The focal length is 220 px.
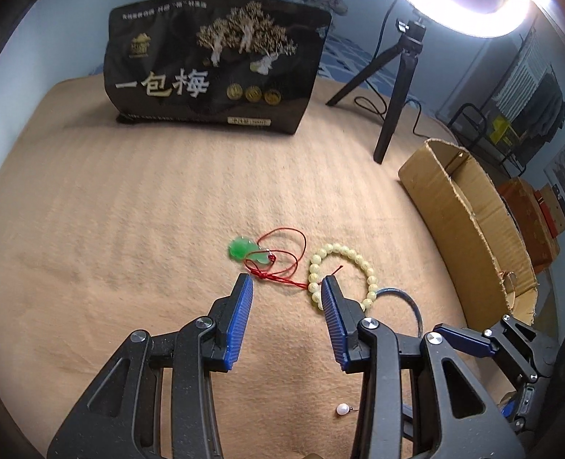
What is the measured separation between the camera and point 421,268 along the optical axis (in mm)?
189

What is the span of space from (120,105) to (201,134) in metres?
0.115

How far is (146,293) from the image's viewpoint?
4.96 inches

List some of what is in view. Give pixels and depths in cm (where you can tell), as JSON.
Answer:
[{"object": "bed", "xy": [139, 220], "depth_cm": 14.8}, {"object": "black snack bag", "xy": [216, 64], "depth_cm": 16.7}, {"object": "looped red cord", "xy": [284, 256]}, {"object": "black tripod", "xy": [393, 101], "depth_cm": 22.2}, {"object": "single small pearl", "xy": [342, 408], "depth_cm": 11.0}, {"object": "green pendant", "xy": [246, 251], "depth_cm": 15.8}]

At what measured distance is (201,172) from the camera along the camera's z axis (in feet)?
0.607

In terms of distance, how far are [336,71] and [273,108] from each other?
1.335ft

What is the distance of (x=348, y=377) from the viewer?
127 millimetres

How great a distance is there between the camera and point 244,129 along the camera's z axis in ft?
0.745

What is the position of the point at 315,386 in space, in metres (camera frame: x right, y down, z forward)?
(0.022, 0.105, 0.121)

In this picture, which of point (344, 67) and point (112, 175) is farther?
point (344, 67)

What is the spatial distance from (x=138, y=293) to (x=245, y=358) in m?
0.083

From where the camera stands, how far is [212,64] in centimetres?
16.6

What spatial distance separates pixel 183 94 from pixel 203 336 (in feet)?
0.729

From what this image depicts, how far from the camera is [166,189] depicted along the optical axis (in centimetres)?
16.8

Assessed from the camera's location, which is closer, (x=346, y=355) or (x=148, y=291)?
(x=346, y=355)

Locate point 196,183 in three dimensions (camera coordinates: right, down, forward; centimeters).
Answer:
(-7.3, -3.9, 17.8)

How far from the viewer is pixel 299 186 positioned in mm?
202

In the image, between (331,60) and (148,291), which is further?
(331,60)
